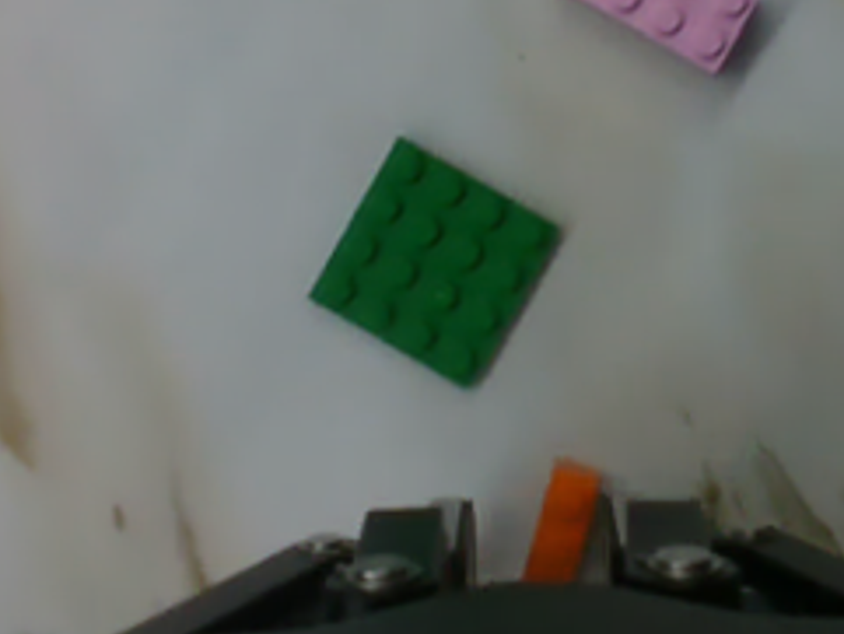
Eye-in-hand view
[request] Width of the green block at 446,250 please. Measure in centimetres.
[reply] Roughly 3.1 centimetres.
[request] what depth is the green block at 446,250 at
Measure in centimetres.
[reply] Roughly 26.7 centimetres.
